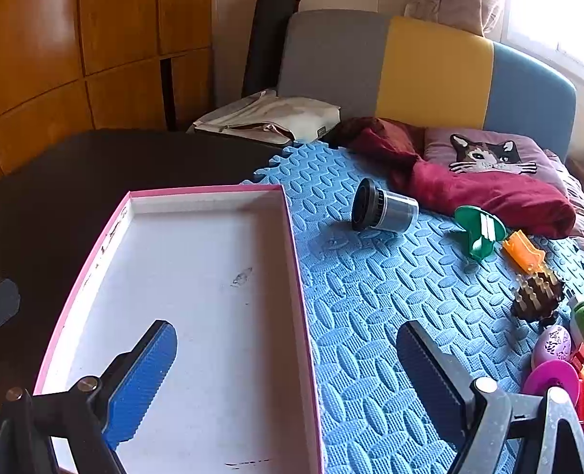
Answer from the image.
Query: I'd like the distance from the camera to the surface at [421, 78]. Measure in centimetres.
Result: 79.9 centimetres
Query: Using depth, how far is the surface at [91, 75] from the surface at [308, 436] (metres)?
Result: 1.112 metres
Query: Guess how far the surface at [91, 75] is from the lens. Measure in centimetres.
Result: 71.0 centimetres
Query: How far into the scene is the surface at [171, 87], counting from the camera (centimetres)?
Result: 108.1 centimetres
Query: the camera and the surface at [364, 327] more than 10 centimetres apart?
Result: yes
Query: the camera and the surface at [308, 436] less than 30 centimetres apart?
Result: yes
